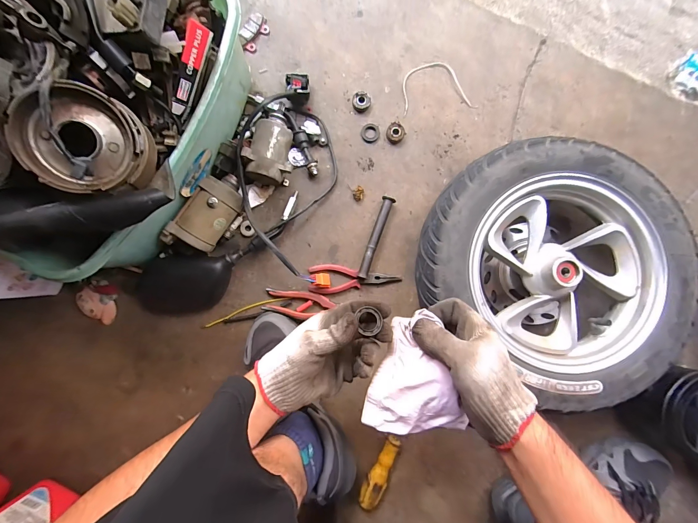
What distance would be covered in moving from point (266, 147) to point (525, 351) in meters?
0.49

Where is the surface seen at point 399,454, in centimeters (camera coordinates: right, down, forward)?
(8.5, 32.1, 51.3)

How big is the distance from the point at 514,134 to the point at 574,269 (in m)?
0.27

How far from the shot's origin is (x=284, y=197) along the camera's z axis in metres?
0.53

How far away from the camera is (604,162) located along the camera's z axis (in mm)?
433

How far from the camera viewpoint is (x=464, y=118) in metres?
0.55

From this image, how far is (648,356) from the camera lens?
16.62 inches

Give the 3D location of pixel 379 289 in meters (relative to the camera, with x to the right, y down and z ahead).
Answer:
(0.052, 0.048, 0.528)

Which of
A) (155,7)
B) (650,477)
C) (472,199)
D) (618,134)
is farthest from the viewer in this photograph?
(618,134)

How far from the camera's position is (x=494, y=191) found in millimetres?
425

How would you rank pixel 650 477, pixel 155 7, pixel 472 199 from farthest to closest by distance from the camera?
pixel 650 477
pixel 472 199
pixel 155 7

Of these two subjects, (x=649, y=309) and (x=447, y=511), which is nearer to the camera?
(x=649, y=309)

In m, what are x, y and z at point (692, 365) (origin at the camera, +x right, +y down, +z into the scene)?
(0.615, 0.185, 0.550)

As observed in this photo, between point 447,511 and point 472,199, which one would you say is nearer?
point 472,199

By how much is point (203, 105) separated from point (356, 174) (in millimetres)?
251

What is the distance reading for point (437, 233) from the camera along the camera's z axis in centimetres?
42.9

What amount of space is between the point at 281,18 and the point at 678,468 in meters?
1.05

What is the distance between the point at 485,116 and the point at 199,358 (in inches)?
25.82

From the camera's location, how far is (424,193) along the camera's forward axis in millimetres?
539

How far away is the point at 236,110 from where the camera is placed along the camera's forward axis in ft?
1.64

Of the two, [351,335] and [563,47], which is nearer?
[351,335]

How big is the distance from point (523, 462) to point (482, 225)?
0.926 ft

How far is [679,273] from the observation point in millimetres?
427
